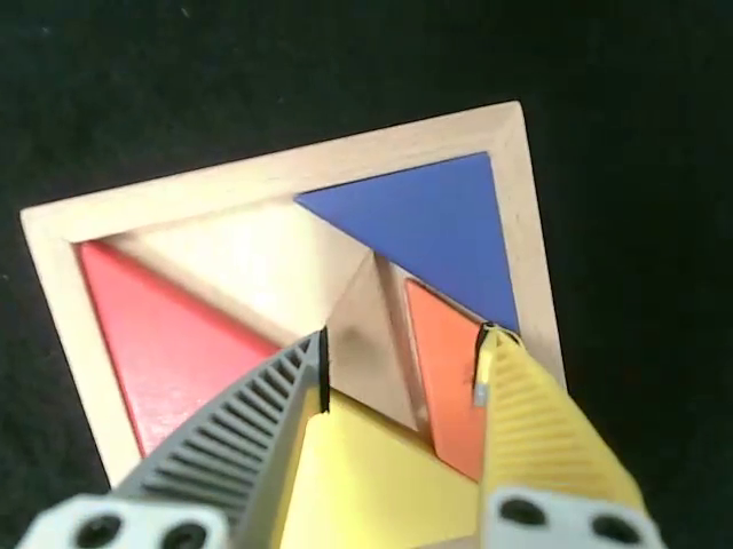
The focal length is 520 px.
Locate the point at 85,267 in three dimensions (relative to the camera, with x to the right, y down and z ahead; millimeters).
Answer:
(-64, 0, 124)

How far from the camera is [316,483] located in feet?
0.458

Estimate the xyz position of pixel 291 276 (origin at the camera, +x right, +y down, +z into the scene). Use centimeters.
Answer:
(-1.6, 0.2, 13.2)

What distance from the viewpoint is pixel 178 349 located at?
12.9 cm

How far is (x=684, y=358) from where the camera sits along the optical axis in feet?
0.474

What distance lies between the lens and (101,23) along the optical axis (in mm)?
120

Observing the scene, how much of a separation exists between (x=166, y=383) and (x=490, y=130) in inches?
3.98

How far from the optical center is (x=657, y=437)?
5.85 inches

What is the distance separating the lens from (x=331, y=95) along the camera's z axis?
0.412 feet

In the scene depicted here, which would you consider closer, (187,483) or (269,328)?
(187,483)

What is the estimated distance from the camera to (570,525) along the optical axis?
0.227 ft

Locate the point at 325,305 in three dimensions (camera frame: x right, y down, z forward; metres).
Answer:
(-0.007, 0.010, 0.134)

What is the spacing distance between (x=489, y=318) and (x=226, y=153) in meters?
0.078

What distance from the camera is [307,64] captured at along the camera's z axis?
0.407ft

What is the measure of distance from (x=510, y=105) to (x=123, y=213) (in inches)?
3.77

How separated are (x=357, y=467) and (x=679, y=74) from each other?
0.129 meters

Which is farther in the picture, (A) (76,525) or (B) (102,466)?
(B) (102,466)

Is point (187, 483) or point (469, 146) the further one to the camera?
point (469, 146)

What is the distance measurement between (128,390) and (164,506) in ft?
0.212

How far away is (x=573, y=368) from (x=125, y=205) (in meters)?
0.123

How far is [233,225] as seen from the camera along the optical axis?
12.9 cm
